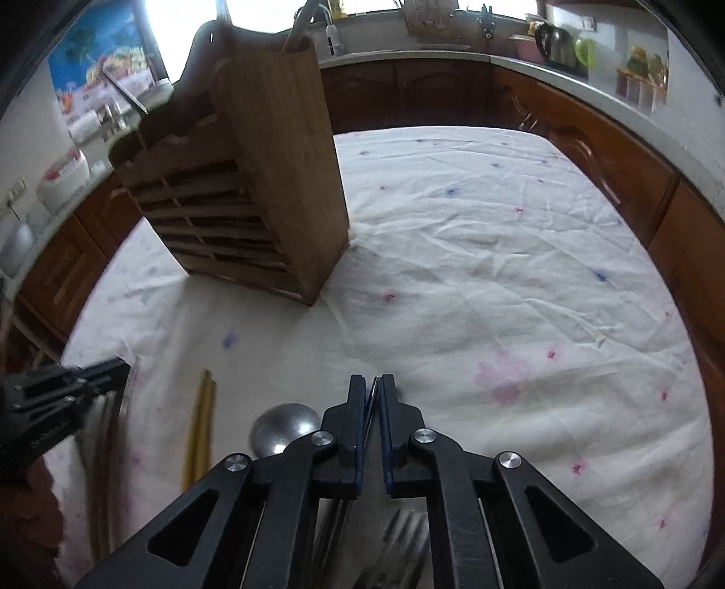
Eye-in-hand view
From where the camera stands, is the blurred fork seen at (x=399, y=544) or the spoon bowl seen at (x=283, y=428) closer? the blurred fork
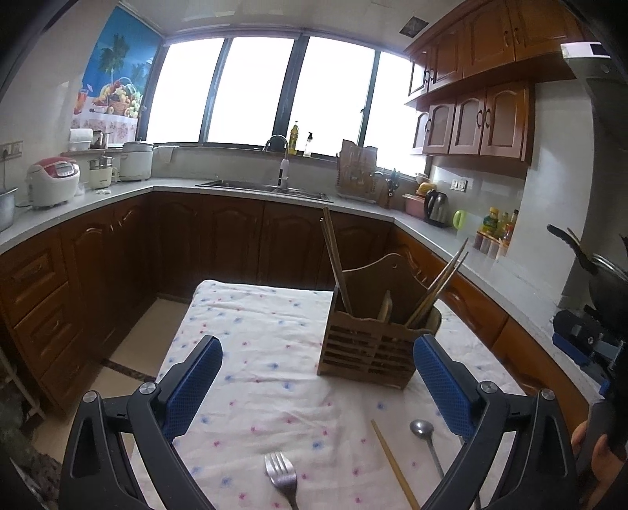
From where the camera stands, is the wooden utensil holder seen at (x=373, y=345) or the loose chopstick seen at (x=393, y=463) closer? the loose chopstick
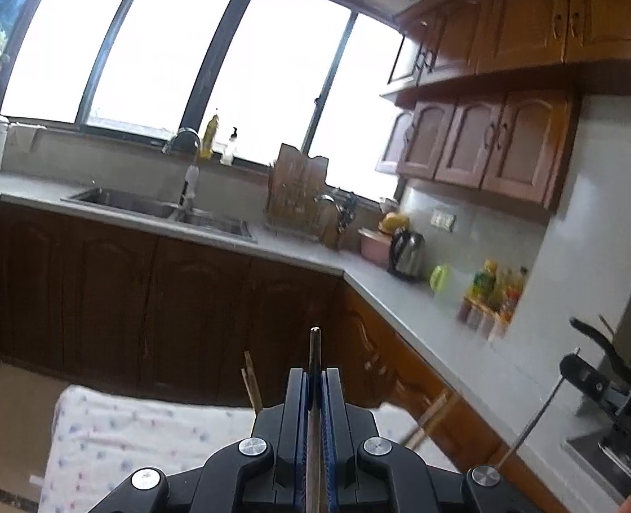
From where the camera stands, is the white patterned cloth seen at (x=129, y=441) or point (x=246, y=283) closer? the white patterned cloth seen at (x=129, y=441)
